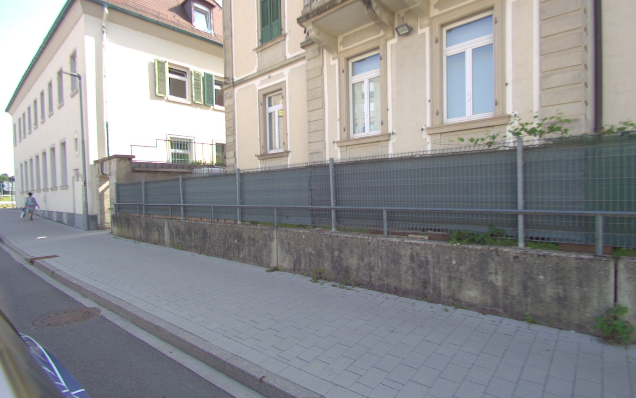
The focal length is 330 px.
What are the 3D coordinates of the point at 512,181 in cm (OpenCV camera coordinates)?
(213, -17, 353)

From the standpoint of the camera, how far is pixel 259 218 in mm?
6436

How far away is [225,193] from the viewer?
7275 millimetres

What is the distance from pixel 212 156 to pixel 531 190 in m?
16.4

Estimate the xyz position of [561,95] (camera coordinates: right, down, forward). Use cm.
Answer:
(409, -165, 545)

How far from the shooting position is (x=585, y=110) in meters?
5.19

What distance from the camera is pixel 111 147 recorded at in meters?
14.2

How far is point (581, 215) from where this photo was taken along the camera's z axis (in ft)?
10.4

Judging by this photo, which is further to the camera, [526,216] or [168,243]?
[168,243]

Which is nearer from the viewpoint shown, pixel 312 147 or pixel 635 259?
pixel 635 259

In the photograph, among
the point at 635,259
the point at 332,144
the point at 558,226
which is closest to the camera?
the point at 635,259

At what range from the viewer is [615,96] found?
17.4 ft

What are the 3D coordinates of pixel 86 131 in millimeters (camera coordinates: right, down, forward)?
(-9367, -2664, 13686)

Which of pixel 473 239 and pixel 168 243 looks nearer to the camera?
pixel 473 239

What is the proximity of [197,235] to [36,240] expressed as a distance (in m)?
8.49

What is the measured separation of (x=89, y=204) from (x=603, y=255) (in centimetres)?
1606

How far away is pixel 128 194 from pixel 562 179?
11826 millimetres

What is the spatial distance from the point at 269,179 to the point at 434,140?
3.51m

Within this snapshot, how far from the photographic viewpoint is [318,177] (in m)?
5.37

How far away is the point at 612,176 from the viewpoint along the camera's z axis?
9.82 feet

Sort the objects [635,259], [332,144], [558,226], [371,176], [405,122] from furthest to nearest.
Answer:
1. [332,144]
2. [405,122]
3. [371,176]
4. [558,226]
5. [635,259]

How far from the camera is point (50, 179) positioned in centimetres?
1902

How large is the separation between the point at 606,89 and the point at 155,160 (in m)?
15.9
